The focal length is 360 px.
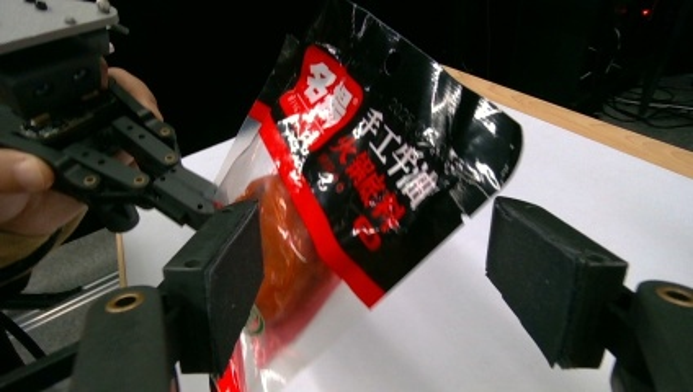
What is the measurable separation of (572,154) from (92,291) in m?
1.454

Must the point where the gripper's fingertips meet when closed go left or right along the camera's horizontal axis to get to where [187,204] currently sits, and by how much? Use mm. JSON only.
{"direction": "left", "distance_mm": 88}

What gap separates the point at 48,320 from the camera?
1.161 m

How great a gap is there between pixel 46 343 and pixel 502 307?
4.583 ft

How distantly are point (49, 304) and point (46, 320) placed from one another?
53 mm

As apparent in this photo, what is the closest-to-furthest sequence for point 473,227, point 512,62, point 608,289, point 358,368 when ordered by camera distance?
1. point 608,289
2. point 358,368
3. point 473,227
4. point 512,62

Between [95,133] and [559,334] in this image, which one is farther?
[95,133]

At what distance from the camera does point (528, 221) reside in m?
0.081

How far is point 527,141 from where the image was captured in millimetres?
420

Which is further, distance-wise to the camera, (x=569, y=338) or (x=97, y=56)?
(x=97, y=56)

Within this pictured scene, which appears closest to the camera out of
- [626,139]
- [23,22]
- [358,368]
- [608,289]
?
[608,289]

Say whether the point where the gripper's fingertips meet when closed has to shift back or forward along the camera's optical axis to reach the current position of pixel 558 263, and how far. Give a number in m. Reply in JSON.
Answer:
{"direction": "back", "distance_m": 0.041}

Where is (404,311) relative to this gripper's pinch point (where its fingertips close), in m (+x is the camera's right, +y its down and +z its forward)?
(0.038, 0.085, 0.168)

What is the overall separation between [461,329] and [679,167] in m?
0.305

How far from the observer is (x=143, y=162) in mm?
206

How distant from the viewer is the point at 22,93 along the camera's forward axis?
168 mm

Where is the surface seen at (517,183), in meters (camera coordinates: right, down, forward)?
(0.178, -0.013, 0.368)

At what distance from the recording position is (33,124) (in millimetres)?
180

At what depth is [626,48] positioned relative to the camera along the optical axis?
1563mm

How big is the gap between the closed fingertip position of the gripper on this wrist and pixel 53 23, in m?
0.173

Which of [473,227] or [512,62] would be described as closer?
[473,227]

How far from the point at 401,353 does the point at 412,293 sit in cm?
5.2

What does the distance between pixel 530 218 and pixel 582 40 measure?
5.404 ft

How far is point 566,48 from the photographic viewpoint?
54.64 inches

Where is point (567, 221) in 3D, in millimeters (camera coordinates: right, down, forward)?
(202, 23, 321)

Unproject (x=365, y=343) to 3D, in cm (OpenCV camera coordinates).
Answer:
(1.5, 11.1, 26.5)

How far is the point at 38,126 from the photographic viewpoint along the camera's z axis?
0.181 metres
